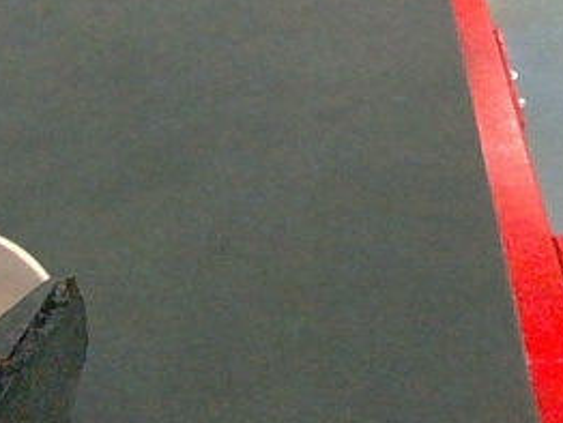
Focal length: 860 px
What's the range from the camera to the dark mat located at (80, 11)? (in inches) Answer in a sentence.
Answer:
Along the camera's viewing axis, the dark mat located at (80, 11) is 30.5 in out.
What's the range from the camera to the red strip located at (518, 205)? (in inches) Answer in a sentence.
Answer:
Along the camera's viewing axis, the red strip located at (518, 205) is 20.6 in out.
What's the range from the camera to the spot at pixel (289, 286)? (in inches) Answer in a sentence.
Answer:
Along the camera's viewing axis, the spot at pixel (289, 286) is 18.6 in out.
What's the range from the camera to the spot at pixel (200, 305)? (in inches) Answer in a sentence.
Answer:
Along the camera's viewing axis, the spot at pixel (200, 305) is 18.3 in out.
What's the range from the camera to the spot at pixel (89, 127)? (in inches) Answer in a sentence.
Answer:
Along the camera's viewing axis, the spot at pixel (89, 127) is 24.1 in out.
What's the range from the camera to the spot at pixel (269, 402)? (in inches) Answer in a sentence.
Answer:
Along the camera's viewing axis, the spot at pixel (269, 402) is 16.1 in out.
